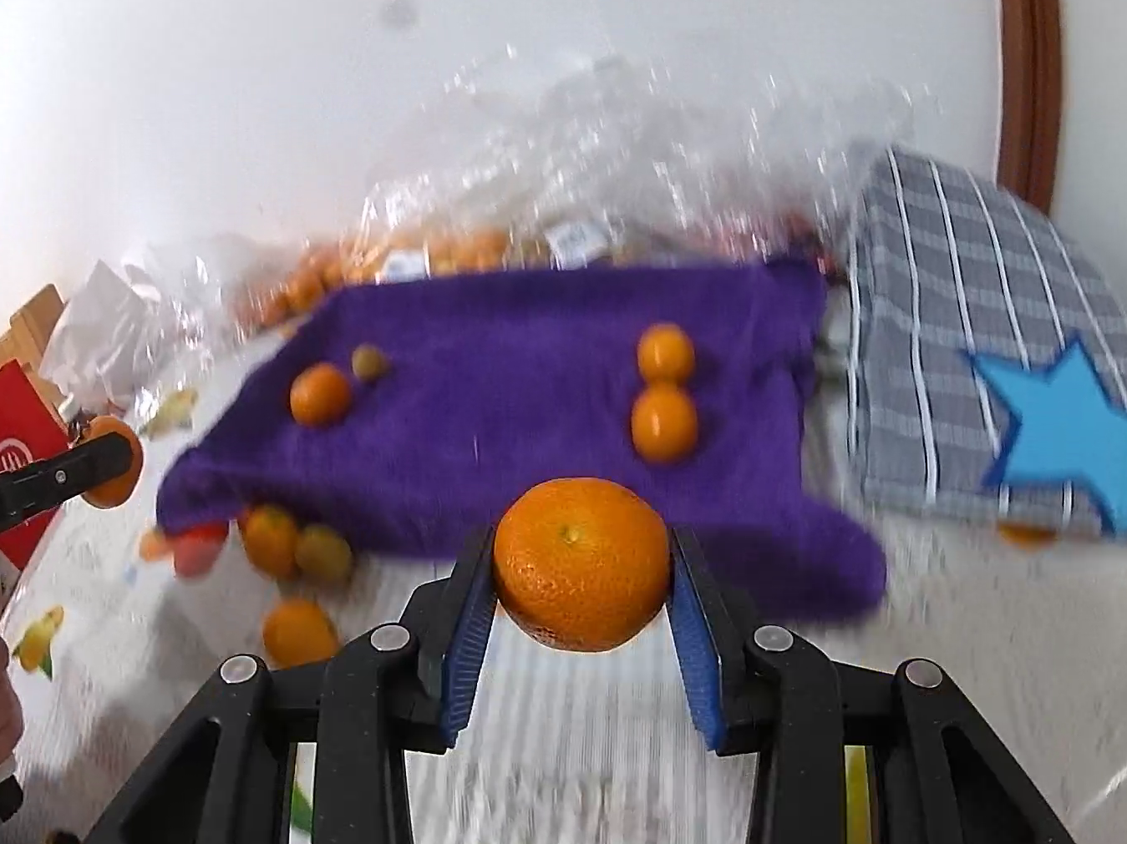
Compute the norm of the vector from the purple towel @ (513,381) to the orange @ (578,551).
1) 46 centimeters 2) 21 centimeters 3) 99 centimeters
2) 21 centimeters
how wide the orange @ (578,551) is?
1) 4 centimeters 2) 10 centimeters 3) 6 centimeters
1) 4 centimeters
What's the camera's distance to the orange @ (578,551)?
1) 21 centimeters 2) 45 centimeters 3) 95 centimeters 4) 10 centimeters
4) 10 centimeters
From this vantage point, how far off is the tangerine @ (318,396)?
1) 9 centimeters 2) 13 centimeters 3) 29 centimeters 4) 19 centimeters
3) 29 centimeters
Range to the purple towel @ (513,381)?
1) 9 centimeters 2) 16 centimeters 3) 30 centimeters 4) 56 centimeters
3) 30 centimeters
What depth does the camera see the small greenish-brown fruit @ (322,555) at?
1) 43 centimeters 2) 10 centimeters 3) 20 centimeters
3) 20 centimeters
